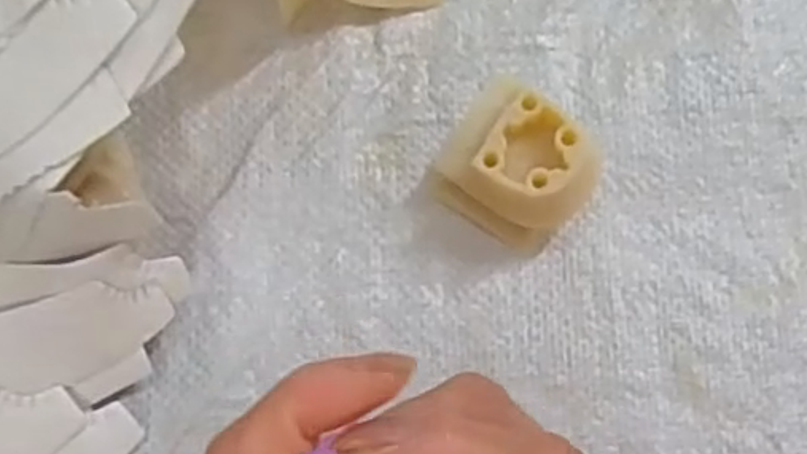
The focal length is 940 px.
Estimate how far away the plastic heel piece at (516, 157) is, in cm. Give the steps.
Edges: (462, 122), (580, 210)
Real size ~ 4.7 cm
Size in pixels = sqrt((580 - 462)**2 + (210 - 122)**2) = 147 px
Distance = focal length * real size / size in pixels = 940 * 4.7 / 147 = 30.1 cm
